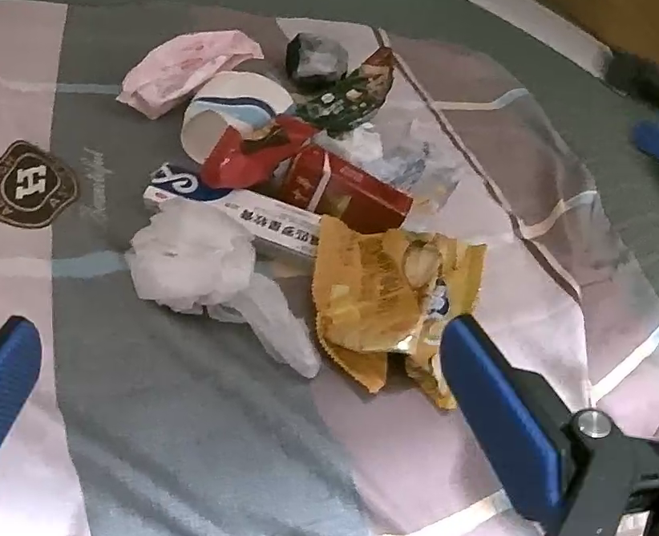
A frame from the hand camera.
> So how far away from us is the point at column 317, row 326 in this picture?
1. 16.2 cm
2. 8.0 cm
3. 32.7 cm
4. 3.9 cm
3. 32.7 cm
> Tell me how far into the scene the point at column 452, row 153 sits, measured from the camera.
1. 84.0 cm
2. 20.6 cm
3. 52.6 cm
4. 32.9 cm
3. 52.6 cm
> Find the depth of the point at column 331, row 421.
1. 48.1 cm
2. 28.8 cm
2. 28.8 cm
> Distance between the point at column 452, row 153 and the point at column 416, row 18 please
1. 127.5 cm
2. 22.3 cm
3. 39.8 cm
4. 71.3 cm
3. 39.8 cm
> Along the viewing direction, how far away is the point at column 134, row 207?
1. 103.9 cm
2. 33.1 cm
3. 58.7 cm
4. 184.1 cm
2. 33.1 cm
